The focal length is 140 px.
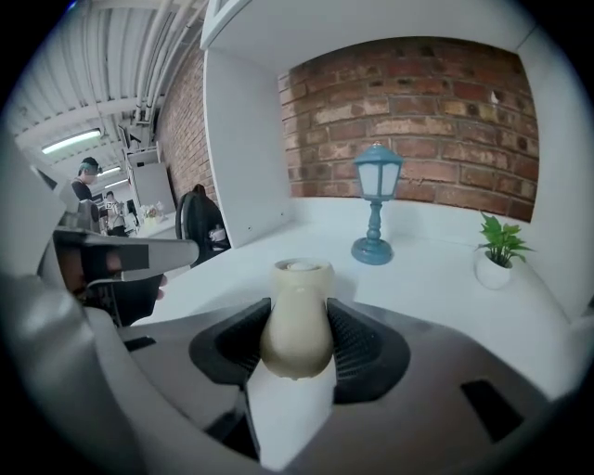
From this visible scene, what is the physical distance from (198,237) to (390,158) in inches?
30.40

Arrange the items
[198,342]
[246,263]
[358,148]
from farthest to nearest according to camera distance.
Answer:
[358,148] > [246,263] > [198,342]

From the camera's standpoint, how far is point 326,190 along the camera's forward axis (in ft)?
1.52

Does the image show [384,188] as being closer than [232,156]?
Yes

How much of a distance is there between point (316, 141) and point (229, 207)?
1.137 ft

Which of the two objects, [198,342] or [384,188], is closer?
[198,342]

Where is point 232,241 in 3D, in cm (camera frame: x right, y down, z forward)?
(-15.8, 2.2, 32.2)

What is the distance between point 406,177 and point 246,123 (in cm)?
44.2

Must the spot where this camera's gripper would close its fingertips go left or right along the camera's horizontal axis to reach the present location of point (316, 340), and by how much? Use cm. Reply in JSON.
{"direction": "right", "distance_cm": 2.0}

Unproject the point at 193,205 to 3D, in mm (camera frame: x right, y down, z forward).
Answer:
(-498, -130, 574)

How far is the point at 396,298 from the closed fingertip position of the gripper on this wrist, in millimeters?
144

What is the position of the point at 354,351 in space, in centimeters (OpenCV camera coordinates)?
(3.5, 7.3, 6.8)

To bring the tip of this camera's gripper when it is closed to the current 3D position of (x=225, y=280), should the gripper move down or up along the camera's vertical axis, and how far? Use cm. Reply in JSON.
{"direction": "down", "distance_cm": 3.1}

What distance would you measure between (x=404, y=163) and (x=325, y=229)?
0.29 m

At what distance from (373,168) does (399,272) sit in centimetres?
16.3

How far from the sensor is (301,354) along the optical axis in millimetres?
73

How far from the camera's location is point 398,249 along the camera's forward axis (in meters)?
0.25

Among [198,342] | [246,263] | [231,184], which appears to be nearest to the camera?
[198,342]

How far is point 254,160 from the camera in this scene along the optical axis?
0.33m

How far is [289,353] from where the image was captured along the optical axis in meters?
0.07

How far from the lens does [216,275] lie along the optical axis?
239 mm

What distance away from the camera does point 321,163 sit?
17.24 inches

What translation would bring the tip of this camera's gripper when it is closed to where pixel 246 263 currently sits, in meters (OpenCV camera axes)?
(-0.095, 0.009, 0.160)

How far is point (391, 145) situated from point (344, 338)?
441mm

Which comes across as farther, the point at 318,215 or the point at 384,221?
the point at 318,215

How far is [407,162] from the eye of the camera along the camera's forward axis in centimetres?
29.5

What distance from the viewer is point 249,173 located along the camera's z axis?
0.33 metres
